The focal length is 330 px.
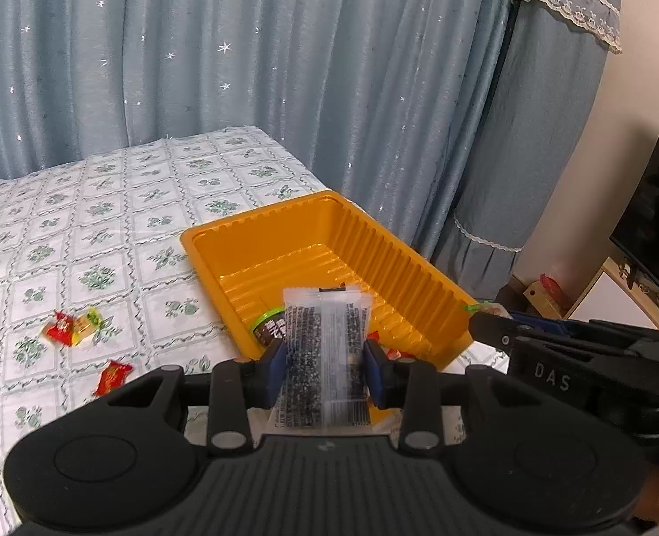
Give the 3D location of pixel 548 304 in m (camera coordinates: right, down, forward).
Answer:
(0.958, 0.159, 1.213)

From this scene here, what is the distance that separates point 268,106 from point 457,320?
2.627ft

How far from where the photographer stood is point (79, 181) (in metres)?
0.512

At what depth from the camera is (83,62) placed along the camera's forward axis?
457 mm

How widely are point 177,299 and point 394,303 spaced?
0.252 m

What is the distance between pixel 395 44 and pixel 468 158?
58.3 cm

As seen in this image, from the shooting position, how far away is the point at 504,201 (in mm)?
1139

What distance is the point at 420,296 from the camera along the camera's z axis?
354 mm

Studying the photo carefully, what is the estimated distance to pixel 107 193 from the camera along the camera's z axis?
0.488 metres

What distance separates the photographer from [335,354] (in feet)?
0.478

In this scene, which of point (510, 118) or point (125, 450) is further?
point (510, 118)

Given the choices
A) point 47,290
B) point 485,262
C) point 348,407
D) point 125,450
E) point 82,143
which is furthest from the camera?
point 485,262

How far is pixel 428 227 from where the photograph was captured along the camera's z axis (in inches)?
59.00

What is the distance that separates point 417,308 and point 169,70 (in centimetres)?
78.1

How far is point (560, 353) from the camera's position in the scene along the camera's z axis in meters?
0.106

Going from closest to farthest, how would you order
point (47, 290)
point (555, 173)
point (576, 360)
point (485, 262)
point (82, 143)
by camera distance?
point (576, 360)
point (47, 290)
point (82, 143)
point (555, 173)
point (485, 262)

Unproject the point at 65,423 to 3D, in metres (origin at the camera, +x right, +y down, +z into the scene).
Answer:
(-0.061, 0.036, 0.051)

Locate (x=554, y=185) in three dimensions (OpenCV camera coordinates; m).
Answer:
(0.903, -0.329, 1.075)

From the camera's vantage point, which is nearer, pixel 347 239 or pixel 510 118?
pixel 347 239

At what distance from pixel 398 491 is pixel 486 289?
1.574 meters

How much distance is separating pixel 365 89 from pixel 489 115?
548mm

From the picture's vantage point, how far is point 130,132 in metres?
0.650
